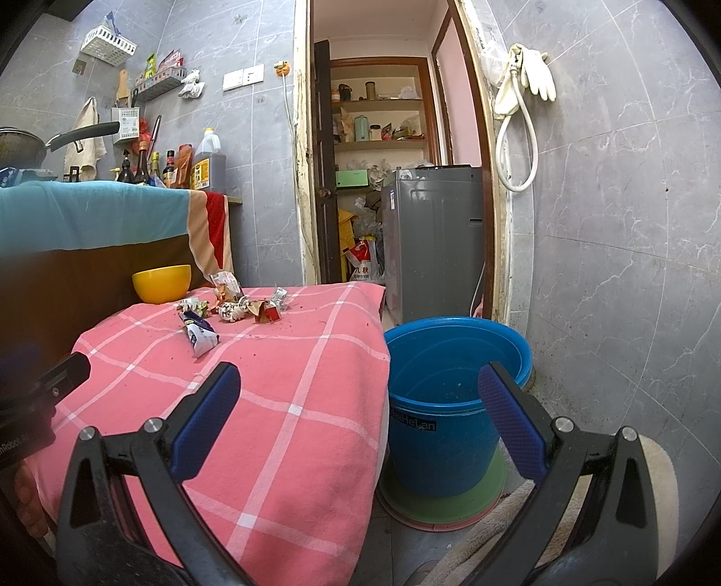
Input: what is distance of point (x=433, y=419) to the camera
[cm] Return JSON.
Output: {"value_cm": 29.1}
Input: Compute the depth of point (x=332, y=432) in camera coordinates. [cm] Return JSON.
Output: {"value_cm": 18.0}
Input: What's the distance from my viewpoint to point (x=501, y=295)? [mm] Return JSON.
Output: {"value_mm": 930}
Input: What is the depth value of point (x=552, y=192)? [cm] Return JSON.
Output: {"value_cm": 68.6}
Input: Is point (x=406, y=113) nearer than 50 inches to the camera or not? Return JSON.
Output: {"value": false}
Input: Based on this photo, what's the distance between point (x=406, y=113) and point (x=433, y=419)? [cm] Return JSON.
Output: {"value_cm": 231.5}
